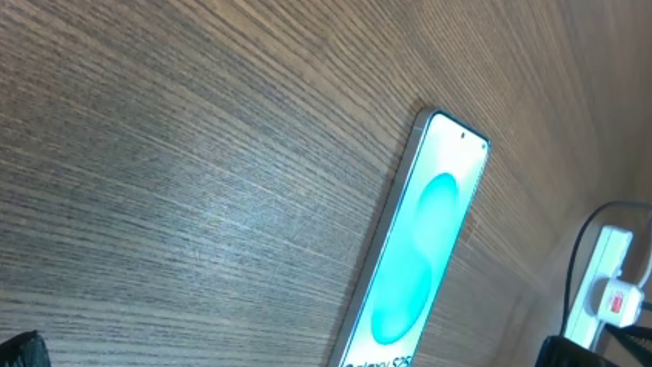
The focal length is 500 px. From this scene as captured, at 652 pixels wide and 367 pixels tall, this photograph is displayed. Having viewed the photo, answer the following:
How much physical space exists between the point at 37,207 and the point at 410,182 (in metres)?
0.161

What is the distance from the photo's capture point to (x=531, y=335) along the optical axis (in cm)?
50.0

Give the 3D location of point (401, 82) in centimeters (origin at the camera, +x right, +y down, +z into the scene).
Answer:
(3.3, -4.4, 22.1)

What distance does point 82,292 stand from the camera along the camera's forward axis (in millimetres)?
137

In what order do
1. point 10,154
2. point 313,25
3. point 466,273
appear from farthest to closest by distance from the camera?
point 466,273 → point 313,25 → point 10,154

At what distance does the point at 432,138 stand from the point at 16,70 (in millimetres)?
176

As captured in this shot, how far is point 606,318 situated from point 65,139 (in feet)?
2.010

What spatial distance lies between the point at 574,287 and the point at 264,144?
0.524 metres

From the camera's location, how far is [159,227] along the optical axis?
5.90 inches

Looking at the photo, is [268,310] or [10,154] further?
[268,310]

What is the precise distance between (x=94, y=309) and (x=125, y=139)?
51mm

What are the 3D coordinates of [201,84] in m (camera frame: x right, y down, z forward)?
(-0.037, -0.029, 0.147)

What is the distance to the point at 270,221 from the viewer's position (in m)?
0.184

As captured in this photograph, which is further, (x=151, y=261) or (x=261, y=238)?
(x=261, y=238)

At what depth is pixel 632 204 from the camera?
0.685 metres

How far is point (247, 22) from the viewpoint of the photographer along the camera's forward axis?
0.153m

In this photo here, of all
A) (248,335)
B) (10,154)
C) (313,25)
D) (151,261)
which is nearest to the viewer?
(10,154)

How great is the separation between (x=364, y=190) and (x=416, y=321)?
0.098 meters

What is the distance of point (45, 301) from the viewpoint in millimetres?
130

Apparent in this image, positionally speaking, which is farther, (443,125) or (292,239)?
(443,125)

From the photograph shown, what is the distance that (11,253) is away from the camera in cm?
12.0

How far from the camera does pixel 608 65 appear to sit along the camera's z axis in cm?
43.0

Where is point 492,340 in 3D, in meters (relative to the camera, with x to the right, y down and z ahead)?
(0.136, 0.128, 0.415)
